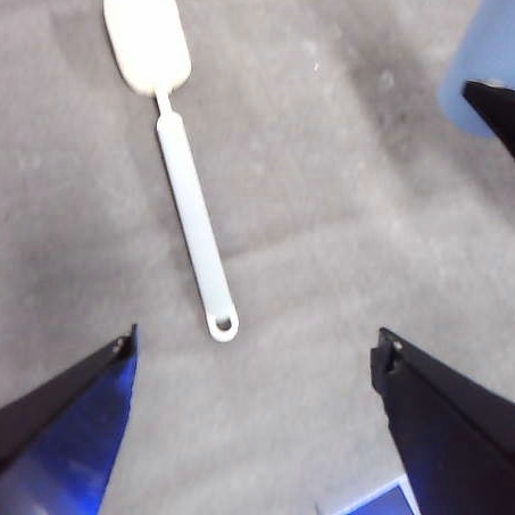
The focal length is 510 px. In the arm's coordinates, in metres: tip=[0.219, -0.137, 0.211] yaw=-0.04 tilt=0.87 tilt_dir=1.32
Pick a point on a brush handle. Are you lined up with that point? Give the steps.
Brush handle: at (222, 318)
Going straight down, the gripper lands at: (177, 443)
Offset right in the picture ≈ 0.024 m
Offset up in the picture ≈ 0.077 m
Picture right, in the arm's axes = (cos(yaw), sin(yaw)) = (cos(-0.04), sin(-0.04)) = (0.999, -0.040)
Picture up, in the arm's axes = (-sin(yaw), cos(yaw)) = (0.040, 0.999)
Move = offset right * picture right + offset up * picture up = 0.024 * (0.999, -0.040) + 0.077 * (0.040, 0.999) = (0.027, 0.076) m
New position = tip + move = (0.219, -0.137) + (0.027, 0.076) = (0.246, -0.061) m
Distance to move = sqrt(0.027^2 + 0.076^2) = 0.081 m
Lined up (within 0.02 m)? 0.081 >= 0.02, so no
